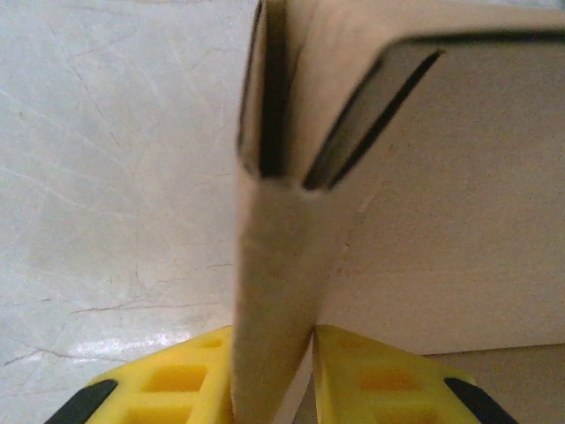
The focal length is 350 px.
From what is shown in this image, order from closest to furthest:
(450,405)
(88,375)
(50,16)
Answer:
(450,405) → (50,16) → (88,375)

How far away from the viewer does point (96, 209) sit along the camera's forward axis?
0.11 metres

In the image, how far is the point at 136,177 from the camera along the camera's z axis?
0.369ft

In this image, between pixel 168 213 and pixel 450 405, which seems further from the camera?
pixel 168 213

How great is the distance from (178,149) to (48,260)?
0.05m

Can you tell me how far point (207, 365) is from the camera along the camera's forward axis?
70mm

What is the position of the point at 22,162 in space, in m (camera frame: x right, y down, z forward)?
(-0.074, -0.015, 0.099)

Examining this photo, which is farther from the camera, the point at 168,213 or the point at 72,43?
the point at 168,213

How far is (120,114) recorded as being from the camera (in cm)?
10.7

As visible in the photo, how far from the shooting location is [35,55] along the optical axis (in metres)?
0.10

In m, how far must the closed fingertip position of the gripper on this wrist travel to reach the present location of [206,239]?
0.05

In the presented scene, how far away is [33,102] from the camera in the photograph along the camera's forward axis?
0.10m

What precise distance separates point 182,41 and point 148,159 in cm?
3.9

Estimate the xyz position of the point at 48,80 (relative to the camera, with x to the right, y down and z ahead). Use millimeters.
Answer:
(-65, -38, 98)

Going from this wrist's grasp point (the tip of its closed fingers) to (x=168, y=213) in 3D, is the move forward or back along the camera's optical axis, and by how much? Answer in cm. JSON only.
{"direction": "forward", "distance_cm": 2.6}

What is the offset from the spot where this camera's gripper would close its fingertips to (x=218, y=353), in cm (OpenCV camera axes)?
(-1.3, -0.5, -1.9)

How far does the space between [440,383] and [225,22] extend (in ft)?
0.38

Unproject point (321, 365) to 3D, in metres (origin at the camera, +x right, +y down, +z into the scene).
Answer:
(0.009, 0.033, 0.074)

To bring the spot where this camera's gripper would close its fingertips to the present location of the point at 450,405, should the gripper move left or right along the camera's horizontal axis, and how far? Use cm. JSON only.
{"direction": "right", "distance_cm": 2.8}

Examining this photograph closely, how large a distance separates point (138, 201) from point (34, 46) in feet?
0.17

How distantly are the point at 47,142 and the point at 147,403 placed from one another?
8.1 centimetres

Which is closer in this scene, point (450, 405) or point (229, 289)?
point (450, 405)

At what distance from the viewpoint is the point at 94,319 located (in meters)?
0.12

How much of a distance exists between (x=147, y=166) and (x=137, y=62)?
0.03m

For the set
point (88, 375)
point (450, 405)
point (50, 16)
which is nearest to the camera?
point (450, 405)

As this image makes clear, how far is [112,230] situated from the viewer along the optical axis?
0.370ft

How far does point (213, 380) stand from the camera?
64mm
